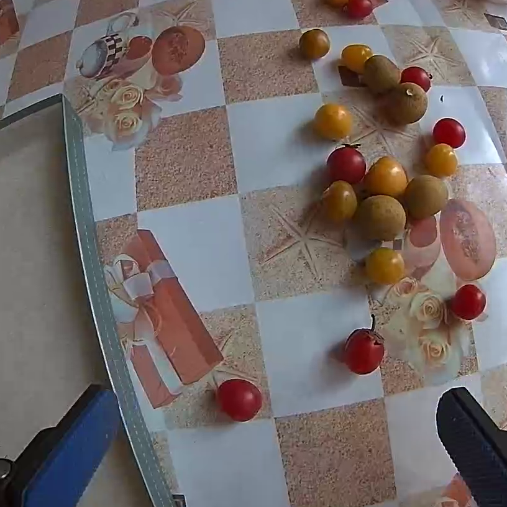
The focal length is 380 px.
**Question:** Starting your eye at the small red fruit near [346, 163] in the image and moving it to the red tomato near [239, 396], does your gaze move left or right?
**Answer:** left

**Question:** So that the arms' paths don't cross, which object should the right-hand arm in the image handle, the red tomato near [239, 396] or the small red fruit near [346, 163]?
**Answer:** the small red fruit

